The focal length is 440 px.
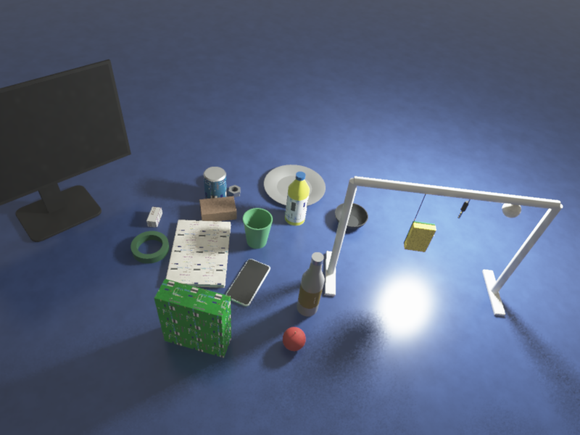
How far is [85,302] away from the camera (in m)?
1.207

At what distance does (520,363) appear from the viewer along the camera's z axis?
3.916ft

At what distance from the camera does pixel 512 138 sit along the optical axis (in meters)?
1.941

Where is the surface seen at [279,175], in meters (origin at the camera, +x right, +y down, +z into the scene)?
(-0.039, -0.156, 1.624)

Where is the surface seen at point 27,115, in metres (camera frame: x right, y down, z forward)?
(-0.692, -0.269, 1.166)

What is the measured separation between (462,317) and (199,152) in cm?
108.4

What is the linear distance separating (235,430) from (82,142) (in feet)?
3.019

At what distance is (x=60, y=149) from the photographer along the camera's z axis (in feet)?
4.219

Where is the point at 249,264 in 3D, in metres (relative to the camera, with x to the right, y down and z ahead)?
(-0.124, 0.141, 1.334)

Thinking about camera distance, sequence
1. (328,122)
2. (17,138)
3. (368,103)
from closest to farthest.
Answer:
(17,138) < (328,122) < (368,103)

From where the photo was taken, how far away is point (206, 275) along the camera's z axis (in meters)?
1.286

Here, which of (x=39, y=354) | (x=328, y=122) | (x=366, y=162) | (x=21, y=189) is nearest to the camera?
(x=39, y=354)

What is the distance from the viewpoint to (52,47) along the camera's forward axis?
2139 mm

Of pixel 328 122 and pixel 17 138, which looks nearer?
pixel 17 138

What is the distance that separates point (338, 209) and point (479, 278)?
0.495 meters

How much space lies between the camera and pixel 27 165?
1.248 m

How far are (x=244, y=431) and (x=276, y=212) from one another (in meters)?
0.710

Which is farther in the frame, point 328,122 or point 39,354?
point 328,122

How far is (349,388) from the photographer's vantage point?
3.626 ft

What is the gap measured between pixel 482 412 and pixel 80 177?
4.701ft

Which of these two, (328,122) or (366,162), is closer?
(366,162)

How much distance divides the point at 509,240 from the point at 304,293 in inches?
31.47

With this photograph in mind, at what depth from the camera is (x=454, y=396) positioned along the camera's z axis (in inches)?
43.87
